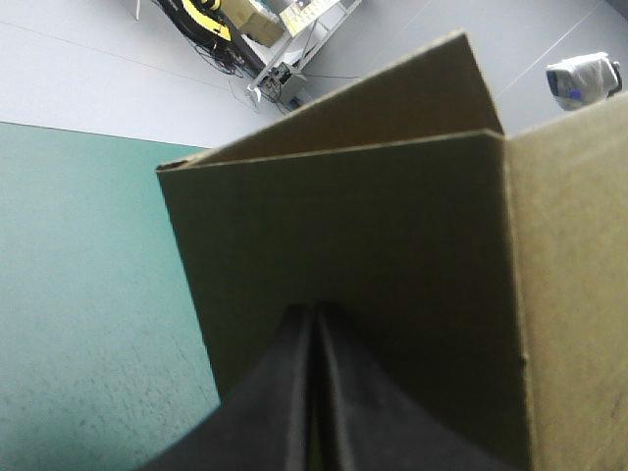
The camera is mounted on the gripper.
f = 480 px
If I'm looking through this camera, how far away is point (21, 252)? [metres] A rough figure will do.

0.41 metres from the camera.

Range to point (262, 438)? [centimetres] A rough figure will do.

The depth is 6 centimetres.

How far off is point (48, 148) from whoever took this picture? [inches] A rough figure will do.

Roughly 21 inches from the viewpoint.

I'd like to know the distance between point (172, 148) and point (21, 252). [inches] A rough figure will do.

About 13 inches, straight-line.

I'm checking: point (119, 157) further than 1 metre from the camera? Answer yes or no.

No.

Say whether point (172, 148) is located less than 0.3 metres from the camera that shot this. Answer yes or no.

No.

